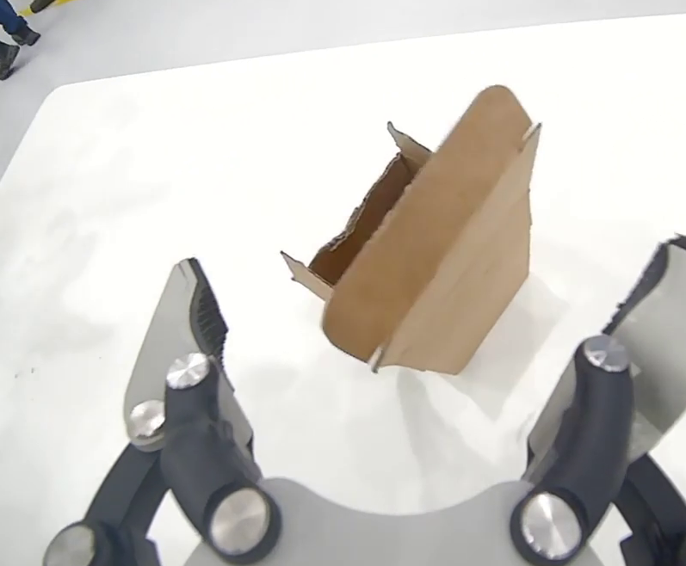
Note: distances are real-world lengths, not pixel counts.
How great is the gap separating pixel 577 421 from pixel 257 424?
26.4 centimetres

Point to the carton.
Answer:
(469,286)

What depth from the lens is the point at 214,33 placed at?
144.8cm

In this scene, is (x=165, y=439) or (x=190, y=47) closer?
(x=165, y=439)

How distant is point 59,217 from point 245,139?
0.23m

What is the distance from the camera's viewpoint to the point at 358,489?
0.26 metres

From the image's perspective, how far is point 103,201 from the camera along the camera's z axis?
44.9 centimetres

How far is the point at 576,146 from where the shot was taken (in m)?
0.25

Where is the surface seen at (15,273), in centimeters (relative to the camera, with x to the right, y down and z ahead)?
(-34.2, -1.1, 47.3)

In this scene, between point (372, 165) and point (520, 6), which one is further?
point (520, 6)

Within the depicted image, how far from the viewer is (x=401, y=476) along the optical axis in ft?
0.82

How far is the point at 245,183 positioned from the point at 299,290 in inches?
4.79

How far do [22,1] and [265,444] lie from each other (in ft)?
10.51

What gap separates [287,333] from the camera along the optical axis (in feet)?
1.03

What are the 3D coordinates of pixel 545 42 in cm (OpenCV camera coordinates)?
(15.5, -18.8, 28.1)

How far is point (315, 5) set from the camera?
1281mm

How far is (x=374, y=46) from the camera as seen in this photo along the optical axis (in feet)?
1.17

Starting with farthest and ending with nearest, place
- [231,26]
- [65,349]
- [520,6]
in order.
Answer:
1. [231,26]
2. [520,6]
3. [65,349]
